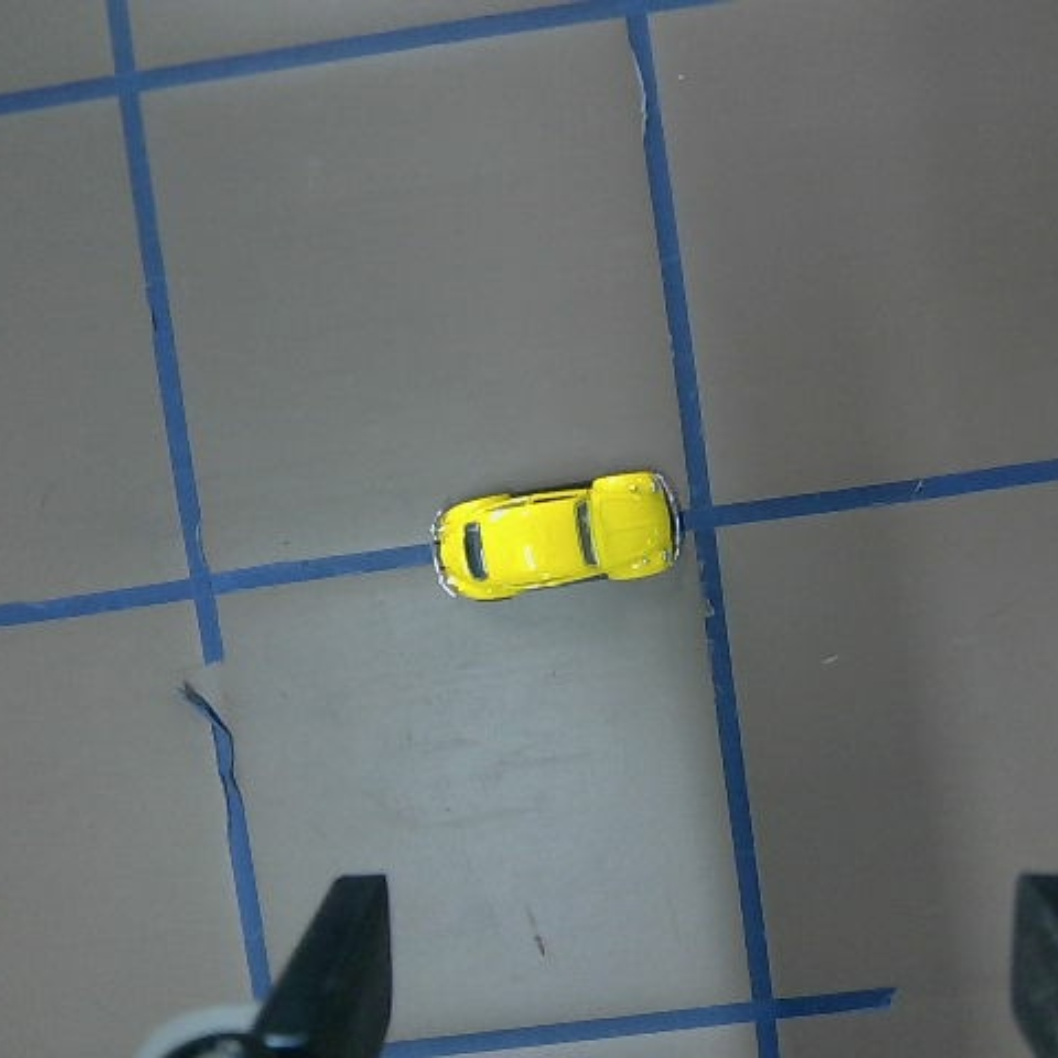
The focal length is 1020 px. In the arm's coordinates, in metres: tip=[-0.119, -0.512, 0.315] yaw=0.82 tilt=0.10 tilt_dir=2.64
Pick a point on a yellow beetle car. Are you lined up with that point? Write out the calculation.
Yellow beetle car: at (503, 545)
Spot straight below the gripper: (664, 643)
Error right in the picture ≈ -0.068 m
Error up in the picture ≈ 0.048 m
Picture right, in the arm's axes = (cos(yaw), sin(yaw)) = (cos(0.82), sin(0.82)) = (0.682, 0.731)
Picture up, in the arm's axes = (-sin(yaw), cos(yaw)) = (-0.731, 0.682)
Move = error right * picture right + error up * picture up = -0.068 * (0.682, 0.731) + 0.048 * (-0.731, 0.682) = (-0.081, -0.017) m
Target = tip + move = (-0.119, -0.512) + (-0.081, -0.017) = (-0.200, -0.529) m
Length of the move = sqrt((-0.081)^2 + (-0.017)^2) = 0.083 m
Lined up (within 0.02 m)? 0.083 >= 0.02, so no
